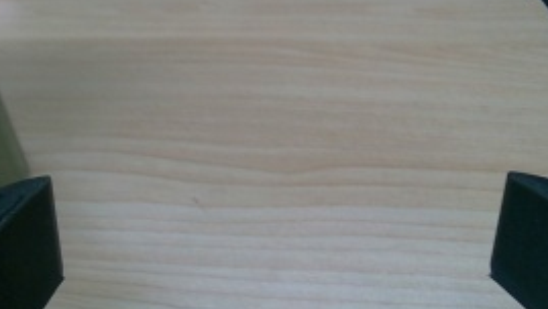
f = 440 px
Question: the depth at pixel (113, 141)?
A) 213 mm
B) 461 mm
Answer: A

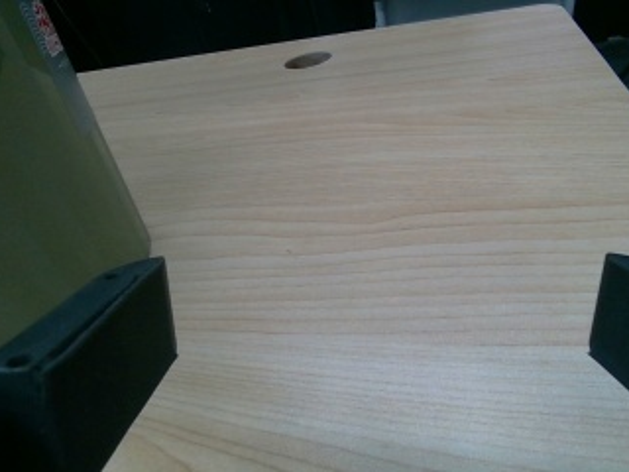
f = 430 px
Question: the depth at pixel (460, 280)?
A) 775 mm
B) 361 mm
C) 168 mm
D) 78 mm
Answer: C

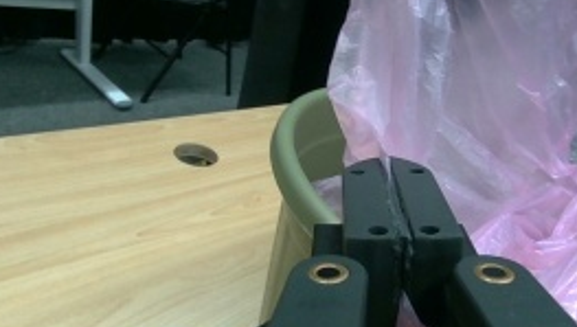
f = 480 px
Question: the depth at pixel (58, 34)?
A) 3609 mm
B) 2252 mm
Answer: B

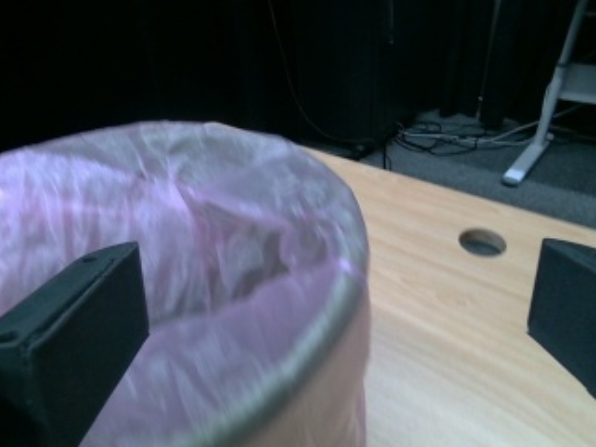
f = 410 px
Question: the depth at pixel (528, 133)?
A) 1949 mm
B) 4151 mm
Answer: A

